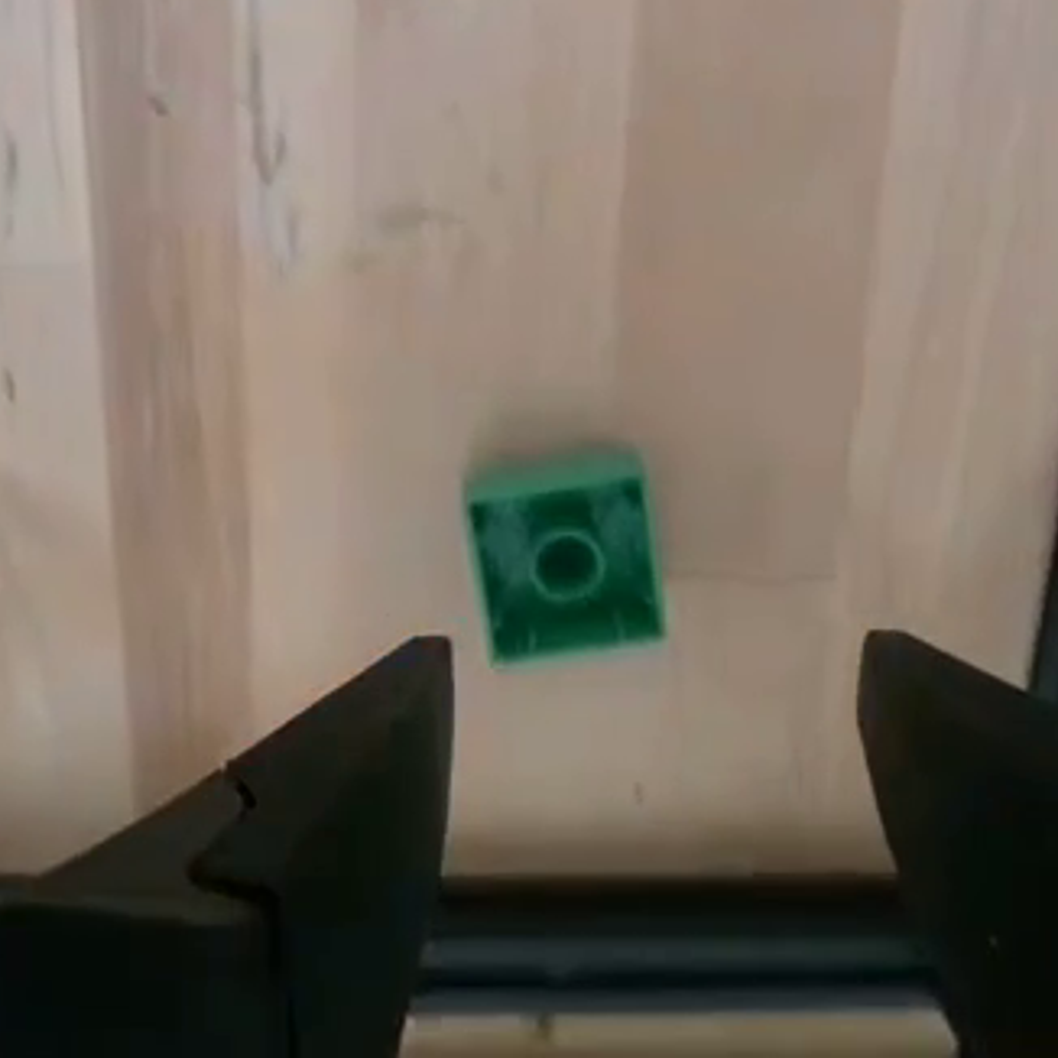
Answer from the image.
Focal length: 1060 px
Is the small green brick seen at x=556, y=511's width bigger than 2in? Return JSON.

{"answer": false}

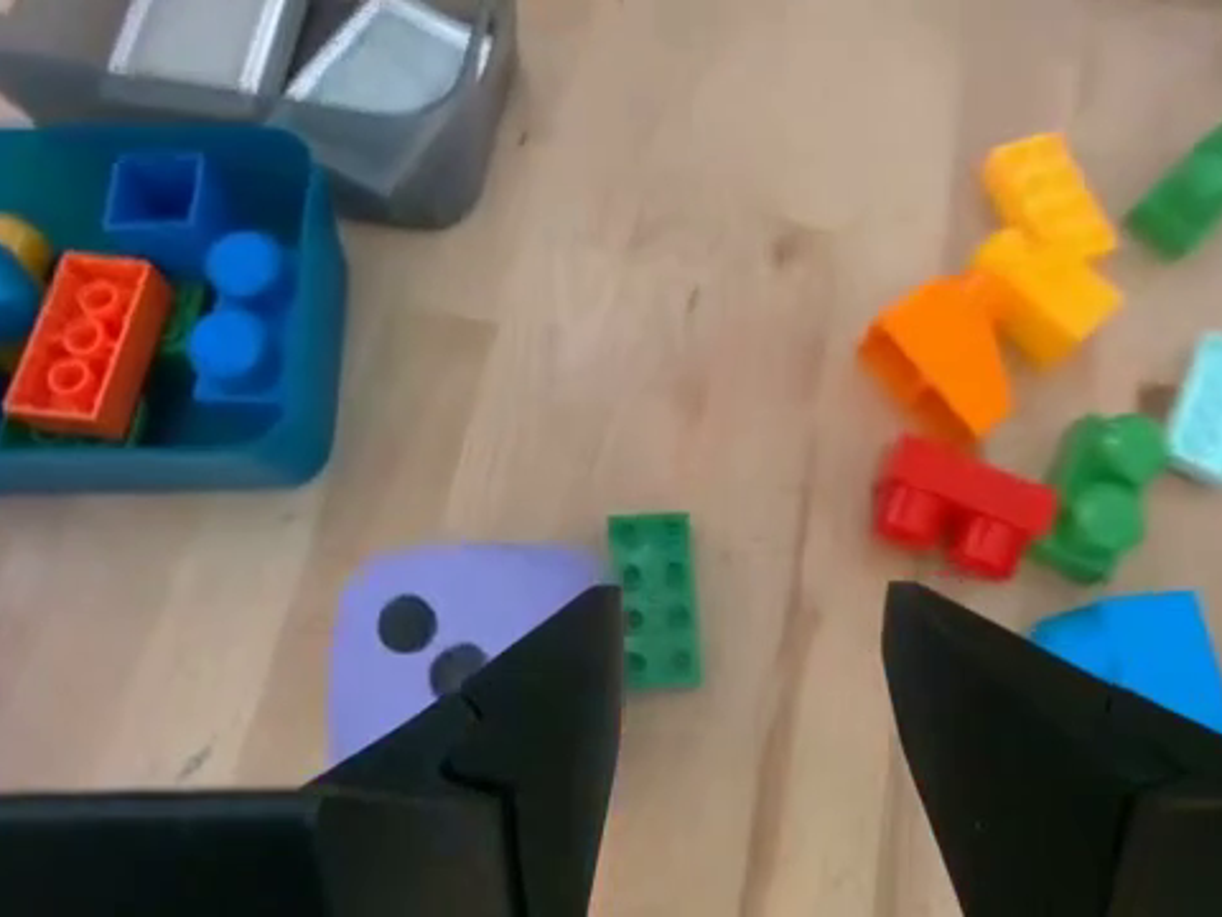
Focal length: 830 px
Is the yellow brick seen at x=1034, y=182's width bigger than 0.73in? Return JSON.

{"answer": true}

